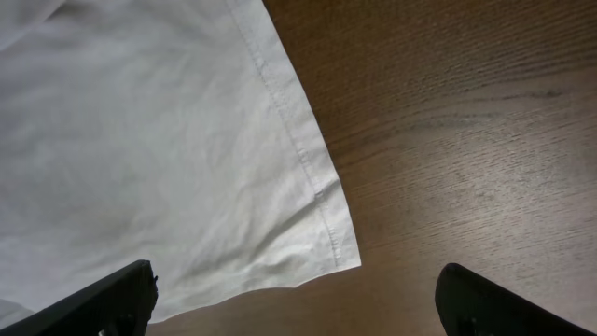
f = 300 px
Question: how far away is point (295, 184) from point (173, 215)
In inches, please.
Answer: 3.9 inches.

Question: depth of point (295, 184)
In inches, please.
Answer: 8.6 inches.

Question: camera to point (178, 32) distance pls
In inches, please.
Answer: 7.3 inches.

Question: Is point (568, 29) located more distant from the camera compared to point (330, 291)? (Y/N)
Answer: N.

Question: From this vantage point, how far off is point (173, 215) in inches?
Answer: 9.3 inches.

